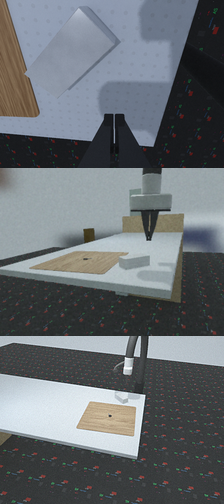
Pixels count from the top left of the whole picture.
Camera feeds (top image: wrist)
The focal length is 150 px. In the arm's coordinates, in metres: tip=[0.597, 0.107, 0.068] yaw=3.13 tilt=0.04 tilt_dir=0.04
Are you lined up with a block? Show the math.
Block: at (71, 52)
Spot straight below the gripper: (116, 69)
Error right in the picture ≈ -0.051 m
Error up in the picture ≈ 0.036 m
Picture right, in the arm's axes = (cos(yaw), sin(yaw)) = (cos(3.13), sin(3.13)) = (-1.000, 0.012)
Picture up, in the arm's axes = (-sin(yaw), cos(yaw)) = (-0.012, -1.000)
Move = error right × picture right + error up × picture up = -0.051 × (-1.000, 0.012) + 0.036 × (-0.012, -1.000) = (0.051, -0.037) m
Goal = tip + move = (0.597, 0.107) + (0.051, -0.037) = (0.648, 0.070) m
Distance to move = √(0.051² + (-0.037)²) = 0.063 m
Lined up (within 0.02 m)? 0.063 ≥ 0.02, so no
